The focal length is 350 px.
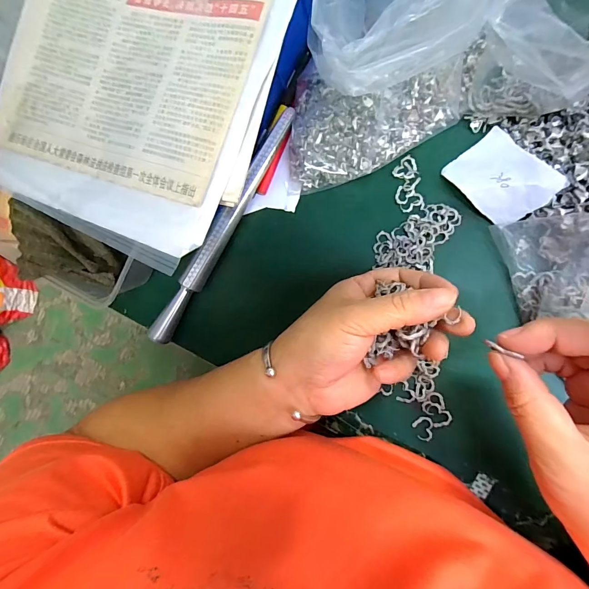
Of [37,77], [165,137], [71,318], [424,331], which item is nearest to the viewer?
[424,331]

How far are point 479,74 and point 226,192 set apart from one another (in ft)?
0.730

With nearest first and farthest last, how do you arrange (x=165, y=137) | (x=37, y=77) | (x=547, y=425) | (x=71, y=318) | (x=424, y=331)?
(x=547, y=425), (x=424, y=331), (x=165, y=137), (x=37, y=77), (x=71, y=318)

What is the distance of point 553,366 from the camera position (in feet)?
0.628

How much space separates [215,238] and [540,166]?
0.853 feet

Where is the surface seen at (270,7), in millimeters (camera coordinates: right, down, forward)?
(-16, -188, 227)

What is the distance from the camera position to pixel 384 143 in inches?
11.30

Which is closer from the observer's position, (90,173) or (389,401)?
(90,173)

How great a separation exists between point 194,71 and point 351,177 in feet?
0.465

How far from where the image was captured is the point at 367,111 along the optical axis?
28.2 centimetres

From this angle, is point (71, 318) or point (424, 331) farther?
point (71, 318)

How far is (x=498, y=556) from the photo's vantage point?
0.601 ft

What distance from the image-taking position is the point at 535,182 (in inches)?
9.88

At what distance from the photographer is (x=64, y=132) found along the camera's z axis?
0.258 metres

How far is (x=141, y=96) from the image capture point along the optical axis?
0.812 ft

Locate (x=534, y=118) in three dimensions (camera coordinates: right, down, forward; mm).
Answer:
(186, -137, 270)

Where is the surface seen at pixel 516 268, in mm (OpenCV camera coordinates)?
(173, -20, 271)

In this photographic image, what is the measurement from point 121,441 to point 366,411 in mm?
189

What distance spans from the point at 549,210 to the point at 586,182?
0.085 ft

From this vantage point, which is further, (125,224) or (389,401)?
(389,401)

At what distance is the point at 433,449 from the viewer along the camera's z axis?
281 millimetres

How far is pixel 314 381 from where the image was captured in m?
0.205

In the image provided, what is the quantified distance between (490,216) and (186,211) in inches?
9.12
